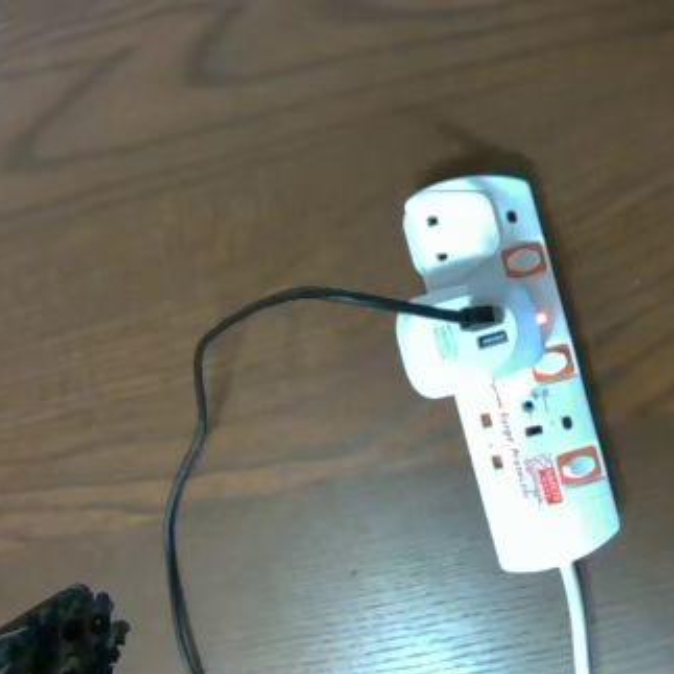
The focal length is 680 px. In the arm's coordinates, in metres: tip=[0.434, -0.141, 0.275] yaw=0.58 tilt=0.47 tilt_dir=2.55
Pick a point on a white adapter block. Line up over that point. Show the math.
White adapter block: at (501, 366)
Going straight down, the gripper lands at: (519, 442)
Error right in the picture: about -0.007 m
Error up in the picture: about 0.039 m
Picture right, in the arm's axes = (cos(yaw), sin(yaw)) = (cos(0.58), sin(0.58)) = (0.836, 0.548)
Picture up, in the arm's axes = (-sin(yaw), cos(yaw)) = (-0.548, 0.836)
Move = error right * picture right + error up * picture up = -0.007 * (0.836, 0.548) + 0.039 * (-0.548, 0.836) = (-0.027, 0.029) m
Target = tip + move = (0.434, -0.141) + (-0.027, 0.029) = (0.407, -0.112) m
Length of the move = sqrt((-0.027)^2 + 0.029^2) = 0.040 m
Lined up before the move (within 0.02 m)? 0.040 >= 0.02, so no
